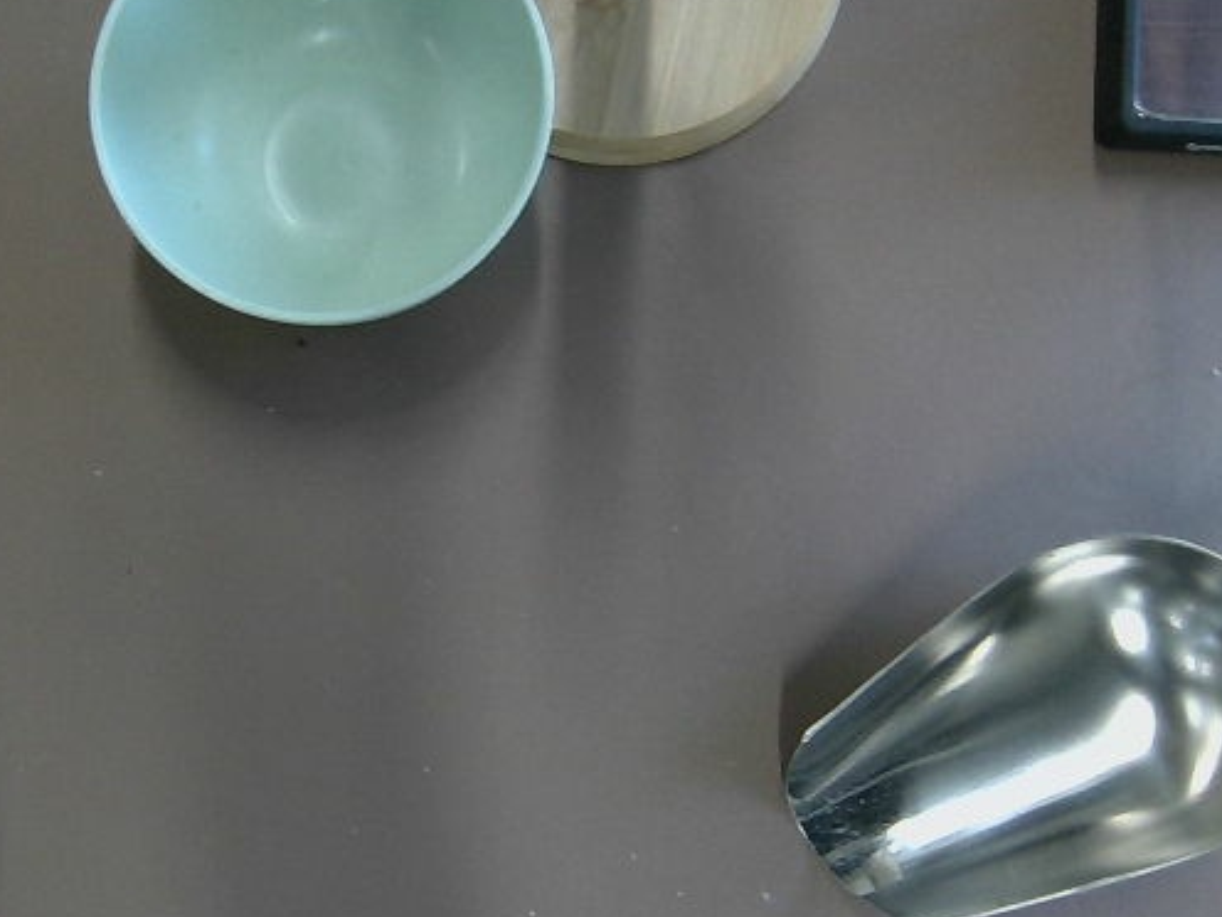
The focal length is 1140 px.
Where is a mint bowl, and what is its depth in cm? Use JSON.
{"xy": [323, 99], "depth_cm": 37.5}
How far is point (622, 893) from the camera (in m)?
0.367
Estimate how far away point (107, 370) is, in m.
0.383
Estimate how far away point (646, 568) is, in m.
0.373
